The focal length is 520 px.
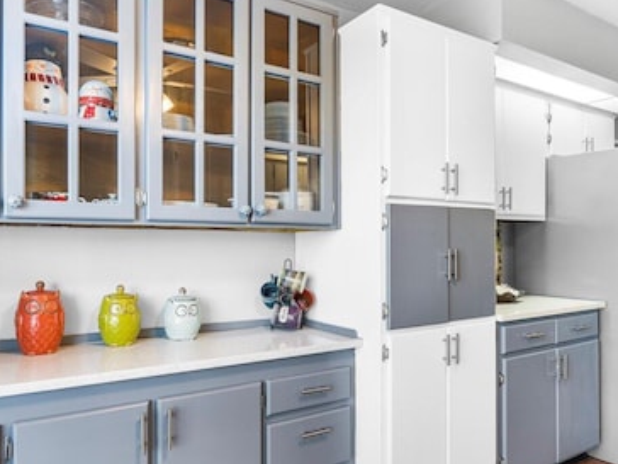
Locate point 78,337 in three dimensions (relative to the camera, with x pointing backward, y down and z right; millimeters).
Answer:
(-2097, 427, -932)

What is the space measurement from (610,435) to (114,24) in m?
3.35

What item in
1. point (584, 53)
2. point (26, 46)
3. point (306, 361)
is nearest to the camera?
point (26, 46)

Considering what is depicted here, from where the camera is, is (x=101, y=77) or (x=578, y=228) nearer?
(x=101, y=77)

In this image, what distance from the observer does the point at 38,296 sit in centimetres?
189

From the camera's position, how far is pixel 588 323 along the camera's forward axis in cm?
301

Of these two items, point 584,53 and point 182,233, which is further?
point 584,53

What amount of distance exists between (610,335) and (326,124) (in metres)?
2.12

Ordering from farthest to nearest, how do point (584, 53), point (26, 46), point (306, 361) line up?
point (584, 53)
point (306, 361)
point (26, 46)

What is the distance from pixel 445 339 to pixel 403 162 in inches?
32.1

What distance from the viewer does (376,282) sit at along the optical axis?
216cm

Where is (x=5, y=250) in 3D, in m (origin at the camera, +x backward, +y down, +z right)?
(-1.98, 0.07, -1.16)

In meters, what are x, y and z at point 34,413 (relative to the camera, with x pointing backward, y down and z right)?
(-1.55, 0.55, -0.82)

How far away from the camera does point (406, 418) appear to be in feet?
7.15

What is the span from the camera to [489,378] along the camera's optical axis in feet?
8.16

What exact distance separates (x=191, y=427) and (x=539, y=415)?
1870 millimetres

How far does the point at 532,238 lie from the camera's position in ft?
11.3

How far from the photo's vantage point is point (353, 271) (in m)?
2.29

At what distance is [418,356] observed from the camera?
223 centimetres

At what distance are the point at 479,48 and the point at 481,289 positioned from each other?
116cm

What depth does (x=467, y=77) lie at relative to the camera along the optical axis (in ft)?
8.09

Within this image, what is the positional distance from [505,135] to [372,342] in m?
1.67

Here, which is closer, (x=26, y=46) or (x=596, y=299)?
(x=26, y=46)
